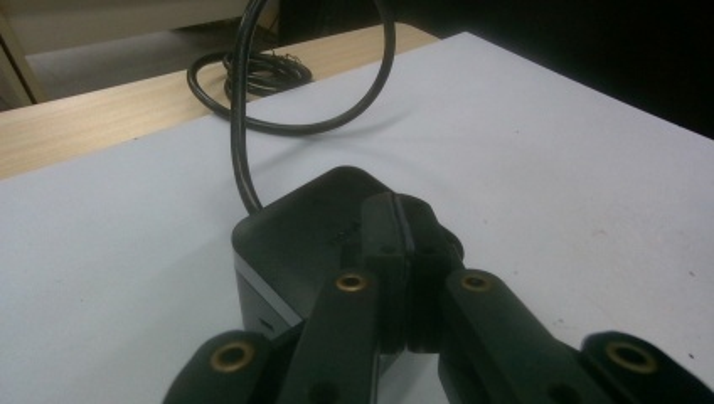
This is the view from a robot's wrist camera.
Prompt: the camera and point 165,295 less than 6.4 centimetres apart?
Response: no

Prompt: If I'm looking through this camera, how far away is point 500,49? Roughly is fine.
Response: 43 centimetres

Prompt: depth from camera for point 64,300
Roughly is fine.
Response: 15 centimetres

Prompt: Please report the distance between the lens and point 477,59. Roughly is fine.
Response: 40 centimetres

Prompt: Which is the more distant of point 221,265 and point 302,101?
Response: point 302,101

Prompt: What distance is there between point 221,265 and point 500,49? Roughly is fine.
Response: 41 centimetres

Prompt: How far from the camera would you say point 541,187 is? Roughly is fine.
Response: 25 centimetres

Prompt: Find the distance between point 302,101 and point 165,295. Roughly is fine.
Response: 18 centimetres

